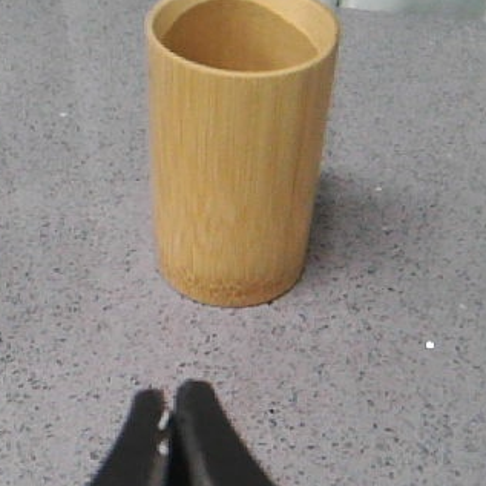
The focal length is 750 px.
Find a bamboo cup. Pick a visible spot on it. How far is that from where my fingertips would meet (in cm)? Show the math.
Where the fingertips would meet: at (187, 443), depth ≈ 11.7 cm
Bamboo cup: at (243, 54), depth ≈ 34.7 cm
Ahead = object depth - fingertip depth = 34.7 - 11.7 = 23.0 cm
Right of the fingertips ≈ 3.1 cm
Down from the fingertips ≈ -11.6 cm
Straight-line distance = √(ahead² + right² + down²) = √(23.0² + 3.1² + (-11.6)²) = 25.9 cm
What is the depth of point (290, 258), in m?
0.35
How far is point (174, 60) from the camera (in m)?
0.28
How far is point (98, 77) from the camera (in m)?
0.52
